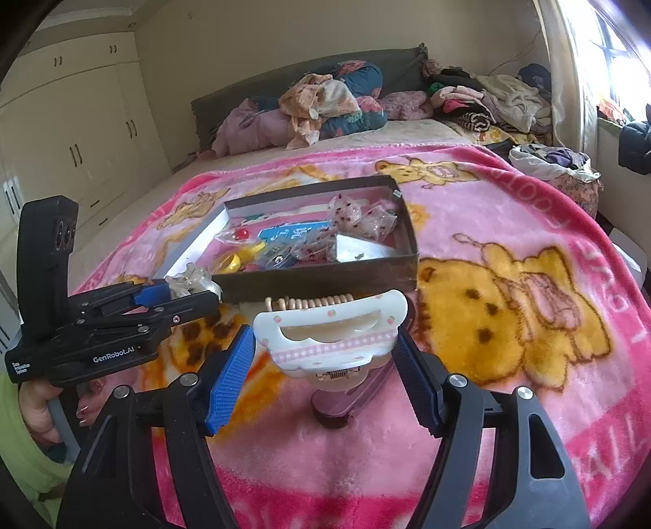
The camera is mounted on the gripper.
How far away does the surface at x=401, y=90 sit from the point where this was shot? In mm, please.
1486 mm
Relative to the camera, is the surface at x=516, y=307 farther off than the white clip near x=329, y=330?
Yes
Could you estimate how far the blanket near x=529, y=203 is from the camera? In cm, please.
28.7 cm
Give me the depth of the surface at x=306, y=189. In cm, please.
40.4 cm
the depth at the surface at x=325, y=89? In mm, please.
1003 mm
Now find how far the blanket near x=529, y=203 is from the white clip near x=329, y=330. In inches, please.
15.4 in
